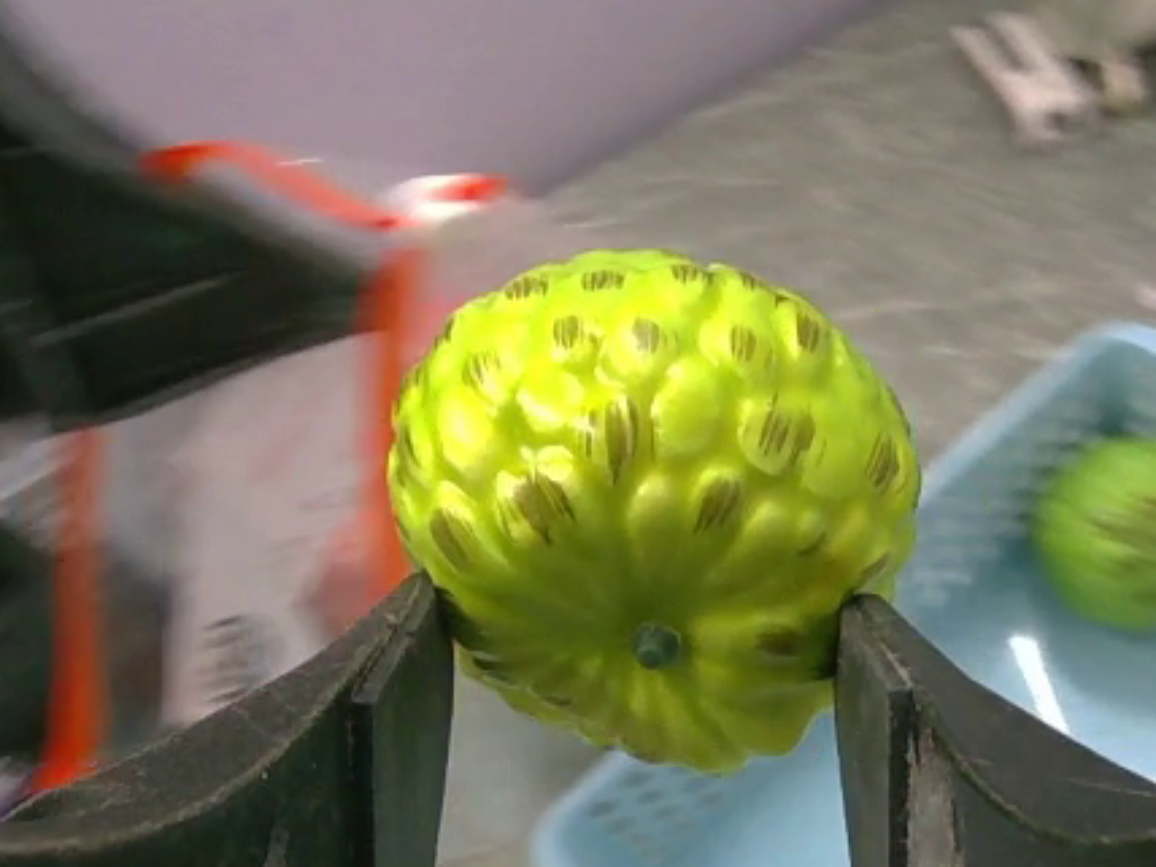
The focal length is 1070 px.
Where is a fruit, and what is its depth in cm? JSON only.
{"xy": [657, 501], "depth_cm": 12.5}
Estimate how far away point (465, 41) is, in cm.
64.1
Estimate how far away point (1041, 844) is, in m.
0.065
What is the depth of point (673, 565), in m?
0.129
